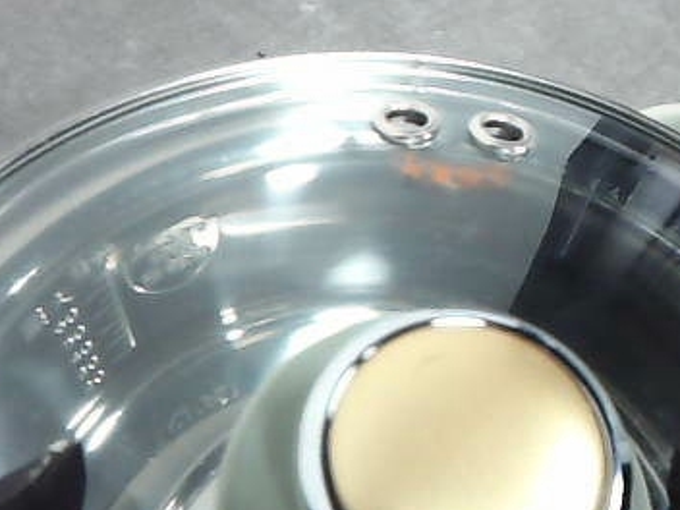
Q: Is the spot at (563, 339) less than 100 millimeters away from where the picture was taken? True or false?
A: false
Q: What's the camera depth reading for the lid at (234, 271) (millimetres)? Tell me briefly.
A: Roughly 230 millimeters.
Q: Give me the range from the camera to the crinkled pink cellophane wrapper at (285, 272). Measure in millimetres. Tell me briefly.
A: I don't see any crinkled pink cellophane wrapper in this image.
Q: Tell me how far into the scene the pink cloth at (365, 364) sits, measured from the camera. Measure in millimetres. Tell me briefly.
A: I don't see any pink cloth in this image.
